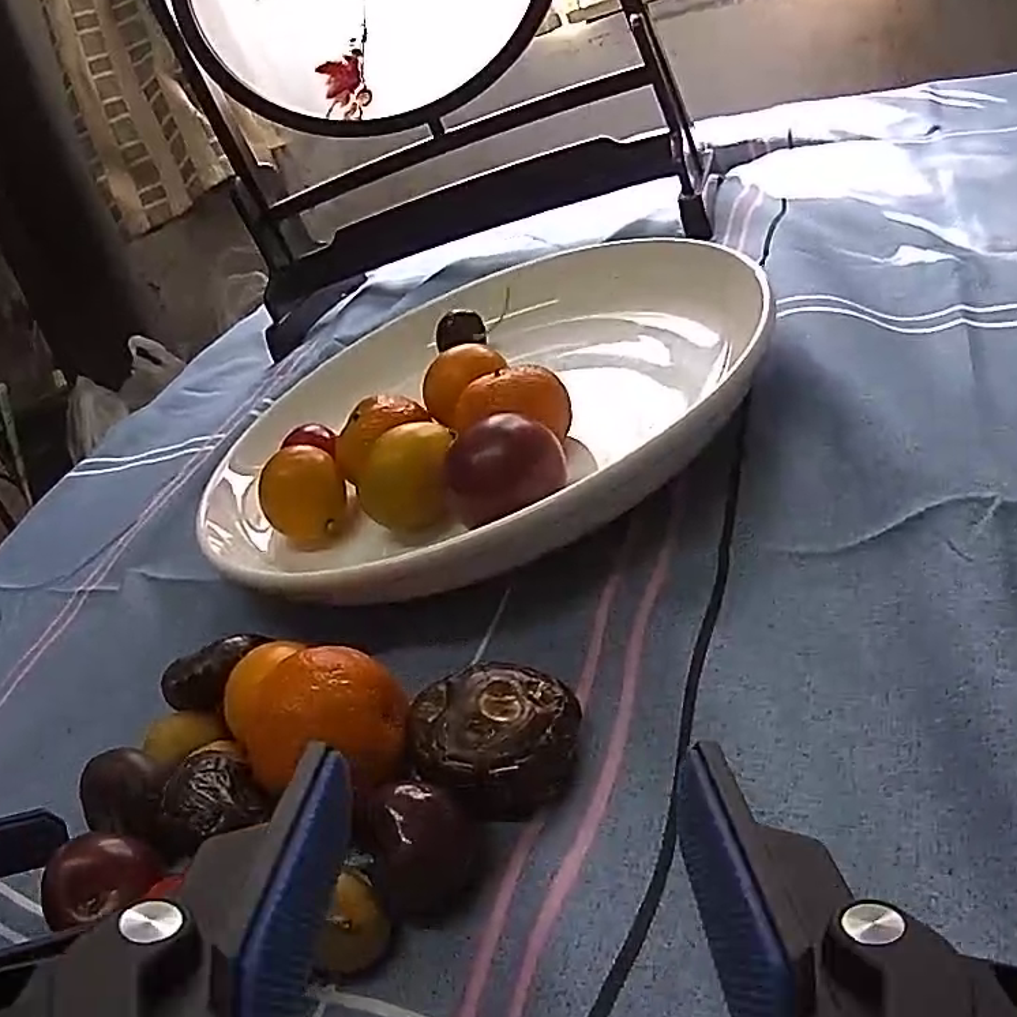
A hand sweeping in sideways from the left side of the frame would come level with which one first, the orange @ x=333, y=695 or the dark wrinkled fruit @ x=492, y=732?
the orange
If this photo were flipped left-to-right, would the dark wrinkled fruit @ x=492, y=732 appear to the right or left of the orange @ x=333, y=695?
left
